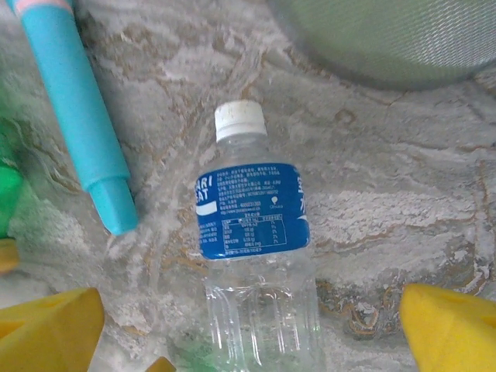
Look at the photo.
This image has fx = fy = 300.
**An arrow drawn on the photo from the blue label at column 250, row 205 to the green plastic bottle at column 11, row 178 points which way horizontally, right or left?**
Left

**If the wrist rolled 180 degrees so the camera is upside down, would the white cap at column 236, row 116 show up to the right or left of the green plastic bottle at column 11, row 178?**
Left

